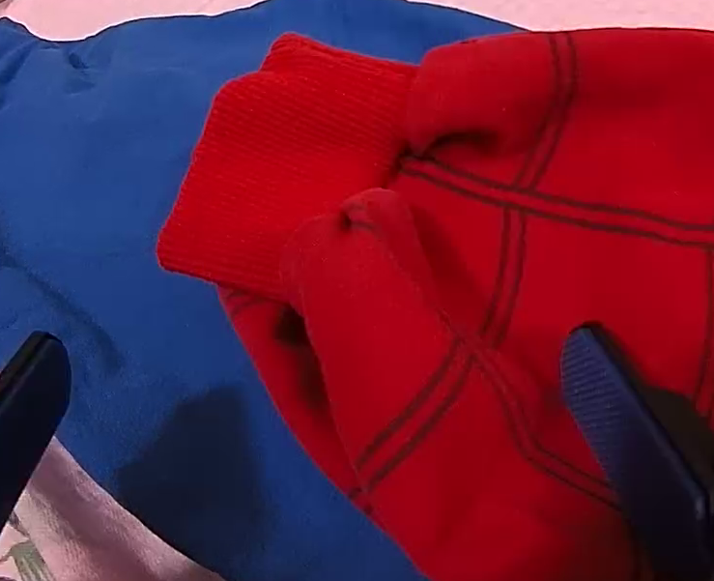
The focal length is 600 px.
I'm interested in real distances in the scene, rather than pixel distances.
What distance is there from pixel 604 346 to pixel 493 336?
0.032 m

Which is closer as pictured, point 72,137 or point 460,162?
point 460,162

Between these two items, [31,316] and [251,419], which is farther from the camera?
[31,316]

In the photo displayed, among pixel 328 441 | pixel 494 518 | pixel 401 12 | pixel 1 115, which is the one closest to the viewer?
pixel 494 518

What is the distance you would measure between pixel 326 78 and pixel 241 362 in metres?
0.073

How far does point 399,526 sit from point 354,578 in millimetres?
19

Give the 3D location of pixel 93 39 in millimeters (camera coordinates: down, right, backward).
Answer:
(-121, -132, -255)

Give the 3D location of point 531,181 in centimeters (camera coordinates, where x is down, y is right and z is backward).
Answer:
(-2.5, 4.2, -13.5)

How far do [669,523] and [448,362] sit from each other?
1.78 inches

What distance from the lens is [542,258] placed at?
0.130 m

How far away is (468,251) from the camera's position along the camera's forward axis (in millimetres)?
136

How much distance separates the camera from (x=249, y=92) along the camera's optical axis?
0.460 ft

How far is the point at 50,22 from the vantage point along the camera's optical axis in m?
0.389

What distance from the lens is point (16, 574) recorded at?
0.122 meters

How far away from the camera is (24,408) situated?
92 millimetres

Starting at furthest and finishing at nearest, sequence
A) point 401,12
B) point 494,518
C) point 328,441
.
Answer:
point 401,12 > point 328,441 > point 494,518

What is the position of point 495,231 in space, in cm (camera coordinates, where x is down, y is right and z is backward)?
(-1.3, 3.2, -13.6)

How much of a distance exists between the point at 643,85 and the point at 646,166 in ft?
0.062

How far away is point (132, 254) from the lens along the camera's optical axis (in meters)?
0.166

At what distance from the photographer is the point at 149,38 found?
9.48 inches

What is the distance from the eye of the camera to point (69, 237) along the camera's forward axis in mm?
176

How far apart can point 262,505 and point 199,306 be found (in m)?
0.056

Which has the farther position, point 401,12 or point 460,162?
point 401,12
